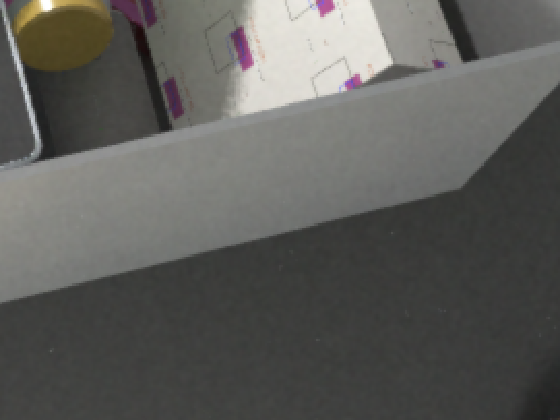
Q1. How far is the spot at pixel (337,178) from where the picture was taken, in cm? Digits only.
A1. 62.6

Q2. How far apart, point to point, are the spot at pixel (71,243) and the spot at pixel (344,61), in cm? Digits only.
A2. 17.6

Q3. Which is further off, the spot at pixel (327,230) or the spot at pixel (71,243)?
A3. spot at pixel (327,230)

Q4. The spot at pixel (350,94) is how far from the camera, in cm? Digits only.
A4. 50.4

